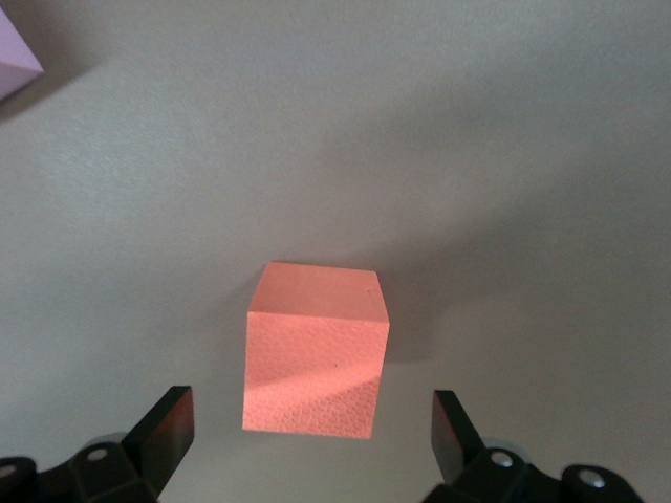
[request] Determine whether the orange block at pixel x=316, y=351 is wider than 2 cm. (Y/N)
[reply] Y.
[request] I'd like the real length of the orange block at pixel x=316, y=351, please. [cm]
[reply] 8.3 cm.
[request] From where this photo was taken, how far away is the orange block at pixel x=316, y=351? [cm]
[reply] 17.2 cm.
